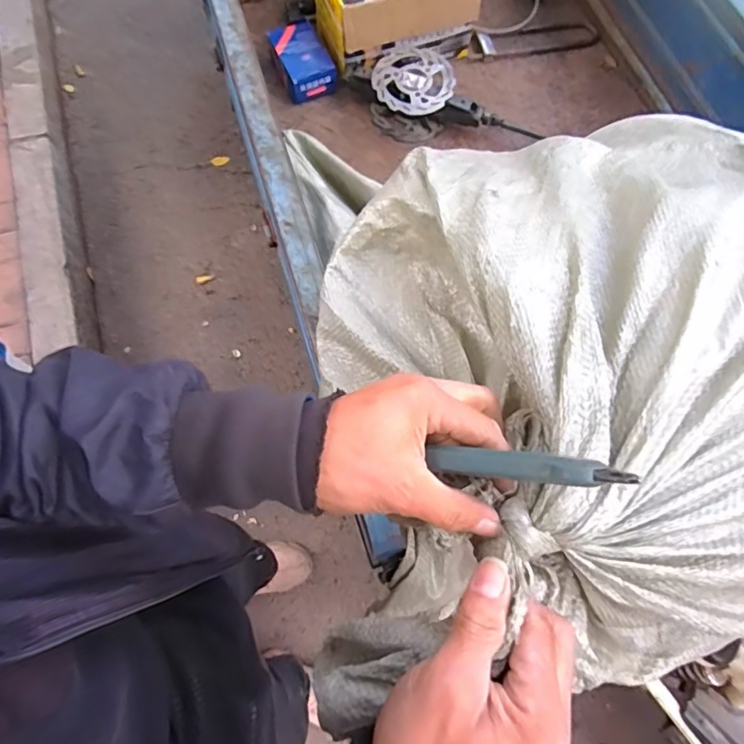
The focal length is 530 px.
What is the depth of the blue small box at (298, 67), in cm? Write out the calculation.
Opposite edges: (288, 24), (319, 98)
Actual span ≈ 18.3 cm
Apparent span = √((319 − 288)² + (98 − 24)²) = 80 px
Distance from the camera = focal length × actual span / apparent span = 530 × 18.3 / 80 = 121.2 cm
